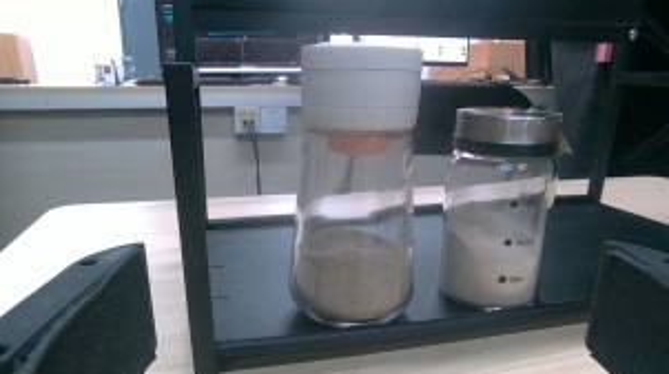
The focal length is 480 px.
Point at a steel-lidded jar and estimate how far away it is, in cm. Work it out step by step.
Location: (499, 206)
Edges: (485, 309), (510, 109)
Apparent span = √((510 - 485)² + (309 - 109)²) = 202 px
Real span ≈ 12.8 cm
Distance from the camera = focal length · real span / apparent span = 480 · 12.8 / 202 = 30.4 cm
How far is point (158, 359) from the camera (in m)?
0.285
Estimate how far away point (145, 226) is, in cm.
53.2
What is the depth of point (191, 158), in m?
0.219
